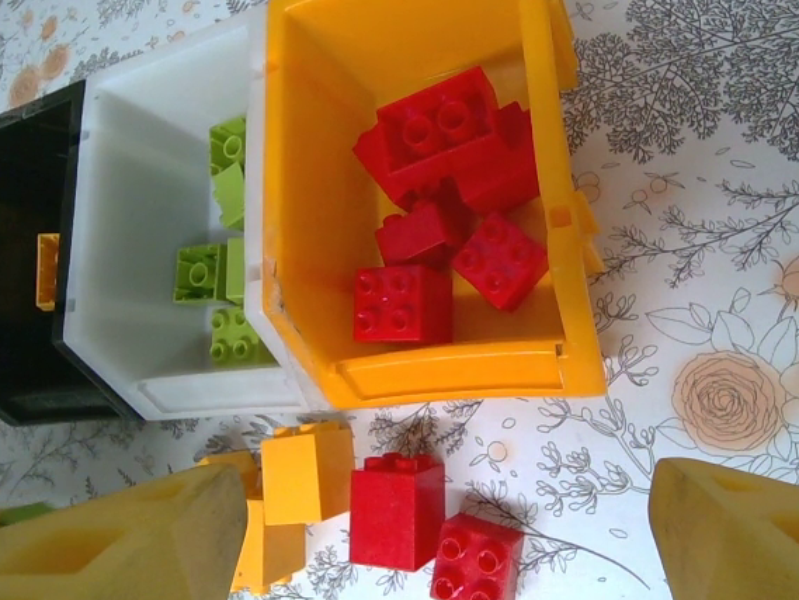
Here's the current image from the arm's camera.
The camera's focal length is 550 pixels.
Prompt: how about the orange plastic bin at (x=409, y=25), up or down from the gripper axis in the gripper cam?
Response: Up

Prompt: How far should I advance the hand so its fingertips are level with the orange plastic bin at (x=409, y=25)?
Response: 200 mm

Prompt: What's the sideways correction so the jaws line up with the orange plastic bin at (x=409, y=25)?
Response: Left: 14 mm

